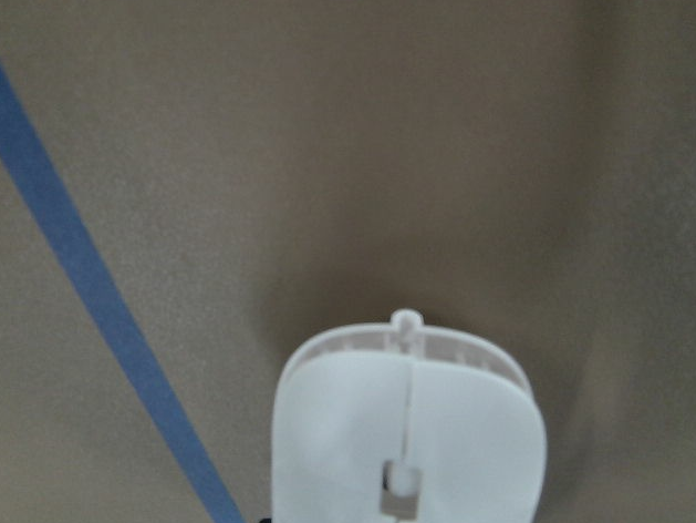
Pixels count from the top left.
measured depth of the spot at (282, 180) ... 110 millimeters
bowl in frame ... No
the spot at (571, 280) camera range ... 117 millimeters
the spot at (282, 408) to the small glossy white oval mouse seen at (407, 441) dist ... 31 millimeters
